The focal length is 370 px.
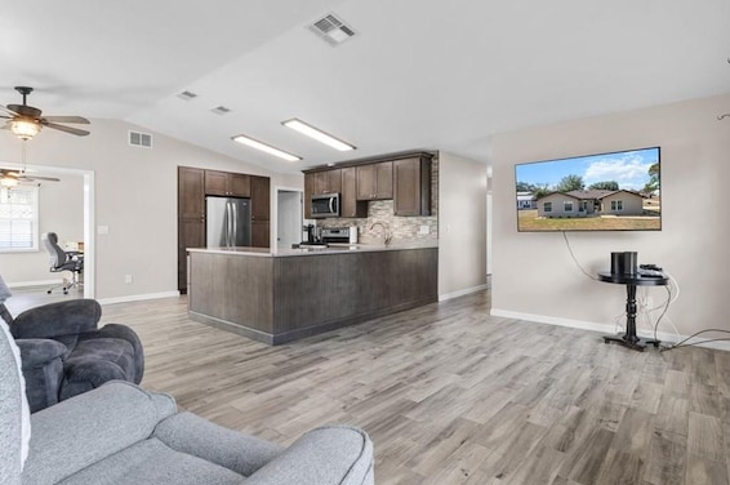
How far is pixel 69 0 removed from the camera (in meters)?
2.80

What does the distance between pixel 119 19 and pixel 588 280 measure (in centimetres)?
512

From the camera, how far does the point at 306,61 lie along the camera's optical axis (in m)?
3.69

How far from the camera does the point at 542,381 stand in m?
2.78

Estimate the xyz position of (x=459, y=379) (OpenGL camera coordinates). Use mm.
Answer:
(729, -1049, -2834)

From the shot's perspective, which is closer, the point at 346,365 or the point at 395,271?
the point at 346,365

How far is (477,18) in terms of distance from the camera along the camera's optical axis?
9.07 feet

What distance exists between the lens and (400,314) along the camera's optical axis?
521 cm

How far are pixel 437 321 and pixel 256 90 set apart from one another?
11.7 feet

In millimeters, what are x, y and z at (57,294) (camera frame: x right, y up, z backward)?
(-5474, -931, -6973)

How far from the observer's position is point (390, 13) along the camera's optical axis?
9.36 ft

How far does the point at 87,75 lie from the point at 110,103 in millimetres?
1199

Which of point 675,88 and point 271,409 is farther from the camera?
point 675,88

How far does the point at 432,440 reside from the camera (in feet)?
6.66

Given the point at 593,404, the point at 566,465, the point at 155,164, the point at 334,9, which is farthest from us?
the point at 155,164

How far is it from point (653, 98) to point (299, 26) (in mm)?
3444

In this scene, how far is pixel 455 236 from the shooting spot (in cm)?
638

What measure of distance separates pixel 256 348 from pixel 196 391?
38.3 inches

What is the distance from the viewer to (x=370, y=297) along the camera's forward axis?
489 cm

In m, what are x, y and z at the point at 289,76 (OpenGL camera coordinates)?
(-0.80, 1.77, -4.02)

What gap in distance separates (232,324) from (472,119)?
3687 millimetres

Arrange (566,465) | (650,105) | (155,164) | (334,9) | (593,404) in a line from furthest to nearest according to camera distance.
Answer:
(155,164) > (650,105) > (334,9) > (593,404) > (566,465)

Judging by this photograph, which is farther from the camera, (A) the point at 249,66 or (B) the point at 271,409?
(A) the point at 249,66
